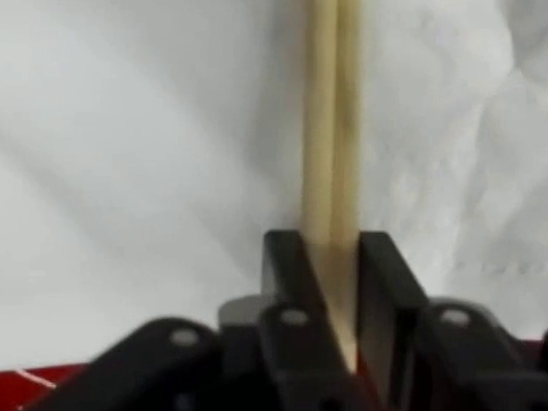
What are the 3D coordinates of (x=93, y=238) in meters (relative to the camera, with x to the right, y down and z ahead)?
(-0.042, 0.008, 0.174)

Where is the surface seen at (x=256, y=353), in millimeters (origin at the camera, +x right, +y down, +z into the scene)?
(-3, 24, 124)

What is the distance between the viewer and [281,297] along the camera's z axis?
0.140m

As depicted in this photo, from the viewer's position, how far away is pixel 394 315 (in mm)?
140

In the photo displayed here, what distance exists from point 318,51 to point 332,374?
0.082 meters

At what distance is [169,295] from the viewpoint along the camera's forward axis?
178 mm

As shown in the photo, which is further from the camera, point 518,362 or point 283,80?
point 283,80

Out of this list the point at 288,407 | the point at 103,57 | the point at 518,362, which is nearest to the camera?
the point at 288,407

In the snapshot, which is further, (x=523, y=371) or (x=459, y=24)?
(x=459, y=24)

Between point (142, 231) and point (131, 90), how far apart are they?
3.3cm

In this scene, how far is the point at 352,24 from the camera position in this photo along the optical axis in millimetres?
164

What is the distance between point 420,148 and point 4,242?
97 millimetres

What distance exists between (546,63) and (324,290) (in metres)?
0.068

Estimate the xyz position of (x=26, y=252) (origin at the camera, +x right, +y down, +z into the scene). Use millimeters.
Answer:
(-58, 11, 173)

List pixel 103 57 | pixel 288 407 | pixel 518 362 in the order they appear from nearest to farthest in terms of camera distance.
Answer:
pixel 288 407 < pixel 518 362 < pixel 103 57

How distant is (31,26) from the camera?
0.532 feet

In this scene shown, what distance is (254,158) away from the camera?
17.3 cm

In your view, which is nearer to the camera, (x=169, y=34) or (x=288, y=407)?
(x=288, y=407)

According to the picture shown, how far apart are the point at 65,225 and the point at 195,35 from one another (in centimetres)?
5.3

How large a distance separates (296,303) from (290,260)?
21 millimetres

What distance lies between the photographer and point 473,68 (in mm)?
170

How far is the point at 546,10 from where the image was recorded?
164 mm

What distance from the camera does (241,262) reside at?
17.8 cm
